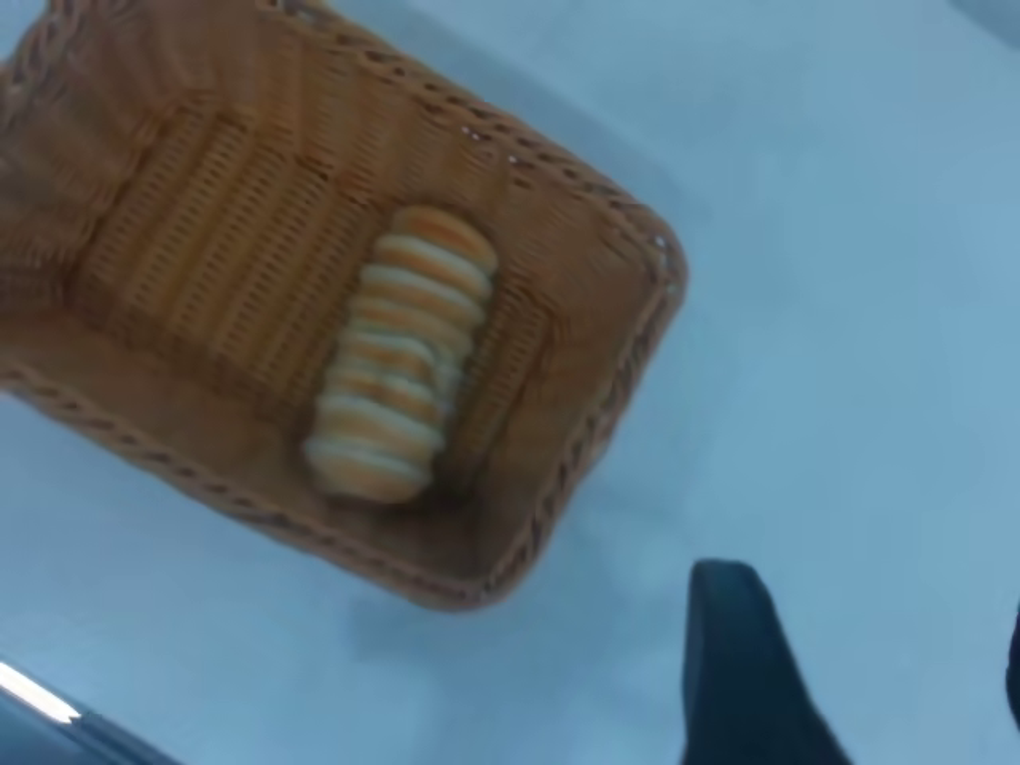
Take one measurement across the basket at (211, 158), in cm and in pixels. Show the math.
Actual size ~ 20.7 cm
Edge pixels: (174, 484), (415, 60)
Size in pixels = sqrt((415 - 174)**2 + (484 - 60)**2) = 488 px
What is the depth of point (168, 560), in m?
0.477
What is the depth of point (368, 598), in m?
0.488
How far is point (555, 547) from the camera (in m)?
0.502
